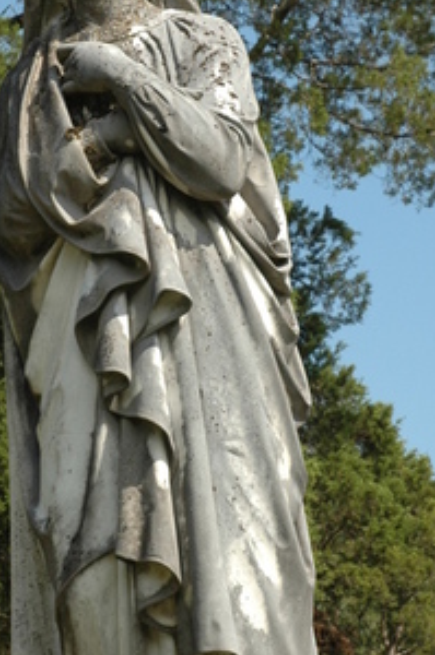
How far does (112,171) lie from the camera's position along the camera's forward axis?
175 inches

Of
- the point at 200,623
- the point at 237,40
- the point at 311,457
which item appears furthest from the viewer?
the point at 311,457

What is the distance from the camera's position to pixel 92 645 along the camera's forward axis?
408 cm

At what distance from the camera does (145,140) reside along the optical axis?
438 centimetres

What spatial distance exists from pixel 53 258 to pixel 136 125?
13.6 inches

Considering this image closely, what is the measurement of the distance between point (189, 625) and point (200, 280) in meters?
0.77

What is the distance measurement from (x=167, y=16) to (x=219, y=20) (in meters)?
0.15

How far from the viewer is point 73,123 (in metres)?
4.56

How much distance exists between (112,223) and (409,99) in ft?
35.9

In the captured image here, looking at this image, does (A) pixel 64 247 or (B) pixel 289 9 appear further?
(B) pixel 289 9

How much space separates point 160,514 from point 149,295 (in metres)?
0.49

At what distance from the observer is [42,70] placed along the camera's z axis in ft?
15.3

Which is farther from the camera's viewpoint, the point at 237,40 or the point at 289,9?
the point at 289,9

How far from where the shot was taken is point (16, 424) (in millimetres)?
4465

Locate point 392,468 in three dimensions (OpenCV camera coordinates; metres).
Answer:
(1.19, 0.96, 14.31)

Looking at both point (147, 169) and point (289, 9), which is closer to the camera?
point (147, 169)

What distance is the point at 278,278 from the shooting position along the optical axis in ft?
15.0

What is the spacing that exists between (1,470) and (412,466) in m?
3.85

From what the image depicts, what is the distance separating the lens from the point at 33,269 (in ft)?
14.8

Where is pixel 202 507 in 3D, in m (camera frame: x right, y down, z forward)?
(-0.03, 0.35, 4.06)

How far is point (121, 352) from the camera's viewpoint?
416cm

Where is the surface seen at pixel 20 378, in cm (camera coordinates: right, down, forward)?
(-43, 11, 451)

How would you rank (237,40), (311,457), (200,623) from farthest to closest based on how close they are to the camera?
(311,457) → (237,40) → (200,623)
